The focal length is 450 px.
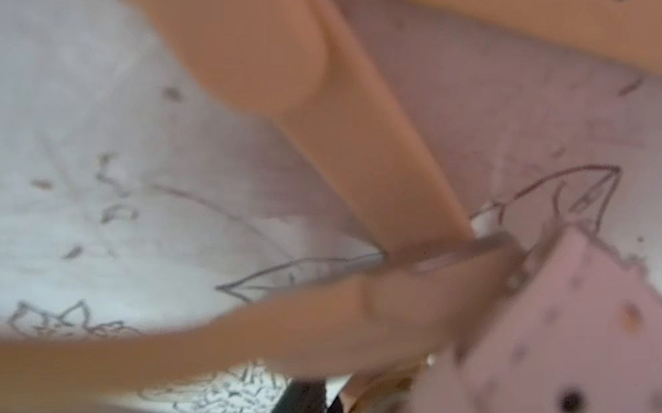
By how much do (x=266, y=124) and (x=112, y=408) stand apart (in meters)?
0.077

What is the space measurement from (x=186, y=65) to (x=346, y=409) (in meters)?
0.067

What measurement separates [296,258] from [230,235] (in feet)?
0.036

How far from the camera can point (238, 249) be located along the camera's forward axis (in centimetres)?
7.2

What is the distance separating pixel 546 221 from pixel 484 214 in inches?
0.46

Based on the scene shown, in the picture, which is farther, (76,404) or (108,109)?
(76,404)

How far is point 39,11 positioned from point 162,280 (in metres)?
0.042

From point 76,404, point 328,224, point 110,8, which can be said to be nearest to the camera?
point 110,8

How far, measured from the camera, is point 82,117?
0.054m

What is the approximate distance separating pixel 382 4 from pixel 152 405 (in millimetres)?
95

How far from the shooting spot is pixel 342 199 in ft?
0.211

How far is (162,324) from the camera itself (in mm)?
86

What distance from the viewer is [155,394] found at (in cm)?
10.5

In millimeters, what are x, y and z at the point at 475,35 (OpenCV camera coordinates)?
(16, -18, 46)

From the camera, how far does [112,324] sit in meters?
0.085

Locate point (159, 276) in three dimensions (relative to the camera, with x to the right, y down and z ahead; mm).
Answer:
(-25, 9, 76)

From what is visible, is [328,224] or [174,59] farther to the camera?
[328,224]

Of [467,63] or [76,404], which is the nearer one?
[467,63]

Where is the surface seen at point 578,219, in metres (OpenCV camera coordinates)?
(0.042, 0.002, 0.071)

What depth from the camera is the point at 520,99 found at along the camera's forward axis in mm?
53

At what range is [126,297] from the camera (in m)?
0.080

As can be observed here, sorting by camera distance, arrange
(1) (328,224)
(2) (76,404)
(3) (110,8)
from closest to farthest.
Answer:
(3) (110,8) → (1) (328,224) → (2) (76,404)

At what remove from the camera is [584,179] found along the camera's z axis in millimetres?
64
